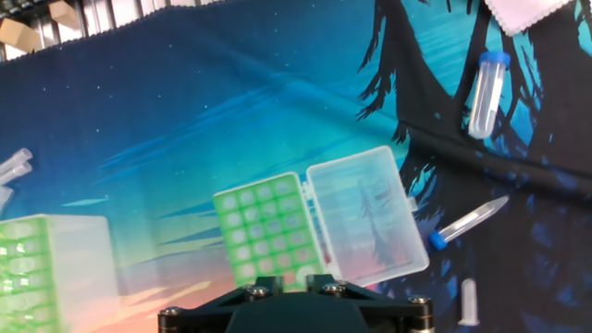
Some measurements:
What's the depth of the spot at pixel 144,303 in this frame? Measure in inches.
Maybe 21.1 inches.
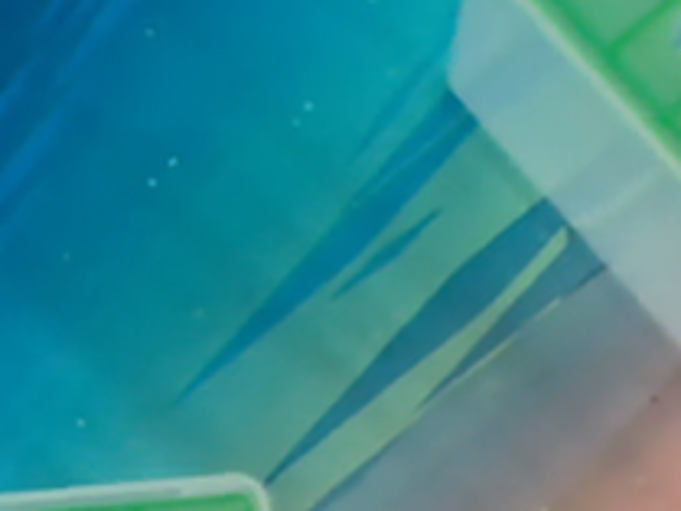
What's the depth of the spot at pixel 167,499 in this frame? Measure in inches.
Maybe 11.3 inches.
